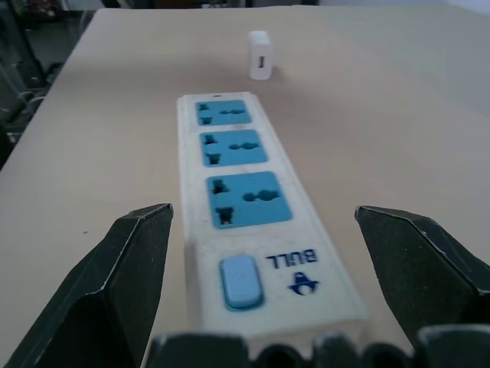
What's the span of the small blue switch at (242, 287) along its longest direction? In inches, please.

0.7 inches.

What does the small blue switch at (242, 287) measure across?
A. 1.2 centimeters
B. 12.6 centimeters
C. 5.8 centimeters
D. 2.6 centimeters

A. 1.2 centimeters

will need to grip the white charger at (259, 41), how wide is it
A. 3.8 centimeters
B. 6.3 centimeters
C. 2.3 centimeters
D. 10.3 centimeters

C. 2.3 centimeters

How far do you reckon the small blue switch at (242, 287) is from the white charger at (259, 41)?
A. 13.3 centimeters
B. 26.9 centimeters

B. 26.9 centimeters

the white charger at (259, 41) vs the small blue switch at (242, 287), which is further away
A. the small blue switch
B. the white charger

B. the white charger

